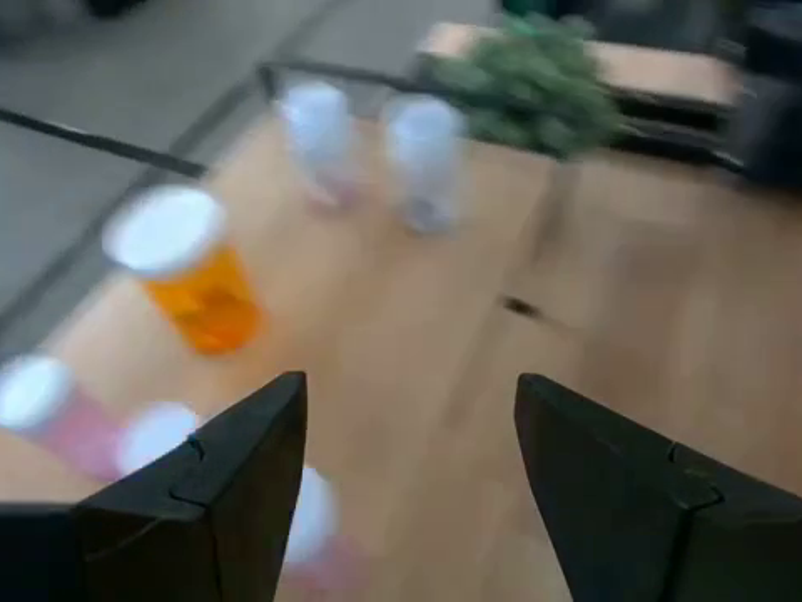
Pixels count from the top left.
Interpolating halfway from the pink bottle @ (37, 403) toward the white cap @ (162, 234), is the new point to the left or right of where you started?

right

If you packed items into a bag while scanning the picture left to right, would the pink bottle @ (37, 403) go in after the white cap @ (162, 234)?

no

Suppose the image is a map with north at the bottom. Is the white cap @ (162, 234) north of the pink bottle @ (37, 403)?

no

